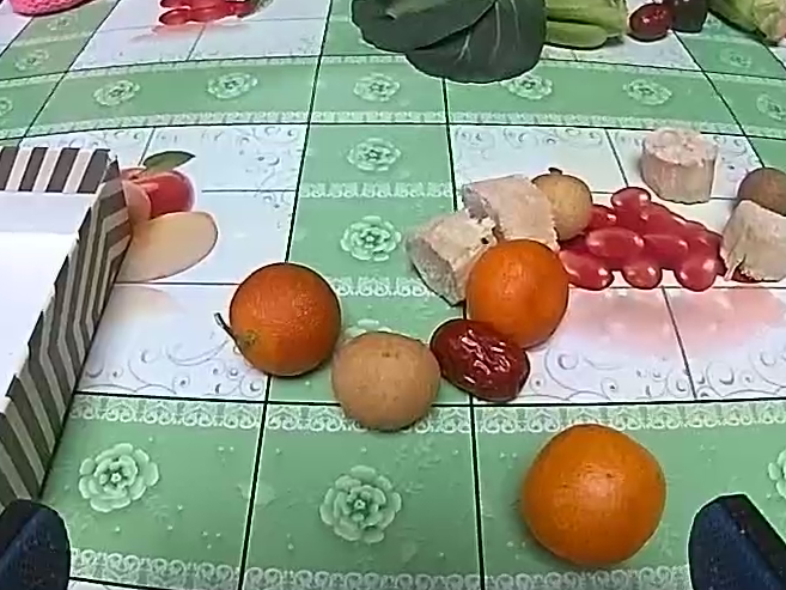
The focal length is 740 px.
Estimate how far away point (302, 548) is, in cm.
17.4
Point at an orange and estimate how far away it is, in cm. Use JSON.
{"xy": [591, 493], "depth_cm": 15.3}
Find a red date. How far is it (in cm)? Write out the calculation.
Position in the image: (479, 357)
Opposite edges: (433, 332), (522, 390)
Apparent span = sqrt((522 - 433)^2 + (390 - 332)^2) = 106 px
Actual span: about 2.9 cm
Distance from the camera = focal length * actual span / apparent span = 740 * 2.9 / 106 = 20.2 cm
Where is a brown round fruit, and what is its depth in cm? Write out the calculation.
Position in the image: (387, 381)
Opposite edges: (331, 367), (437, 397)
Apparent span = sqrt((437 - 331)^2 + (397 - 367)^2) = 110 px
Actual span: about 2.8 cm
Distance from the camera = focal length * actual span / apparent span = 740 * 2.8 / 110 = 18.8 cm
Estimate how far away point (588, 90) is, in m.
0.321
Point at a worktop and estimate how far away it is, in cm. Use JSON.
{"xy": [367, 524], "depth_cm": 17.9}
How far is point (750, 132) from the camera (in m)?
0.301
